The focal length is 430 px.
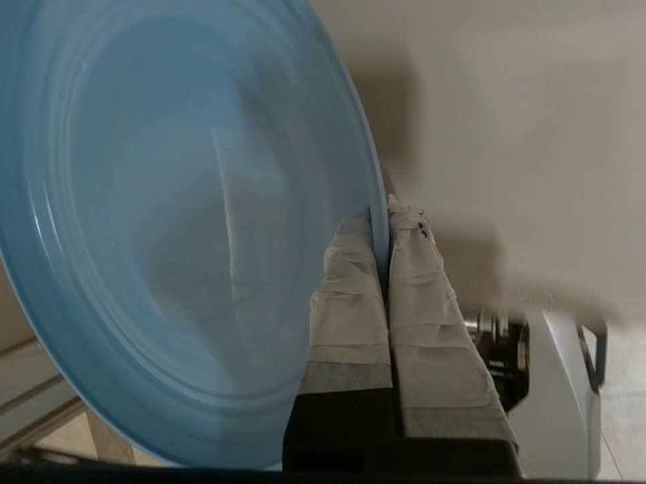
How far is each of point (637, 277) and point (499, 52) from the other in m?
0.093

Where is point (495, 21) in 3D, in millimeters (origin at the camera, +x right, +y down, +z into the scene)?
(59, -76, 146)

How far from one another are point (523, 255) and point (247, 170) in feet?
0.368

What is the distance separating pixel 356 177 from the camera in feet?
0.448

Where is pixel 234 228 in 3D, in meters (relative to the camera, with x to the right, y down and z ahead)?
(-0.037, -0.006, 0.184)

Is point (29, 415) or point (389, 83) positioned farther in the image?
point (29, 415)

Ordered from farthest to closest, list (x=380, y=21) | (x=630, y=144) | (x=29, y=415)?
(x=29, y=415), (x=380, y=21), (x=630, y=144)

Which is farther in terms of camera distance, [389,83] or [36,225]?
[36,225]

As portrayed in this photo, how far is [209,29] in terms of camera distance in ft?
0.508

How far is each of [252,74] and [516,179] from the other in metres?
0.103

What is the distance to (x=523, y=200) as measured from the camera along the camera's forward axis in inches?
6.19

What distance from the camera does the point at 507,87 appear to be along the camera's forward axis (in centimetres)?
15.0

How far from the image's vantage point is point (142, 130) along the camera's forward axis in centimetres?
18.5

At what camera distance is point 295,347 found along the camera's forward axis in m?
0.173

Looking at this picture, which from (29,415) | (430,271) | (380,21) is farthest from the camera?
(29,415)

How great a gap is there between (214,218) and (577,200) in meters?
0.142

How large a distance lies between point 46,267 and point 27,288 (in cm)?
1.2

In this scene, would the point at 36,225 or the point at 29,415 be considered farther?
the point at 29,415

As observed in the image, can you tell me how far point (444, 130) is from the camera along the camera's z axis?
0.164 metres

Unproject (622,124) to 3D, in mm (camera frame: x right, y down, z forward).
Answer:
(98, -39, 136)

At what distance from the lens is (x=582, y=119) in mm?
141

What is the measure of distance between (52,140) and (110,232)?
46 mm

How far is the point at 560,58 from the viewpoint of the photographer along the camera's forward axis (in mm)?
140
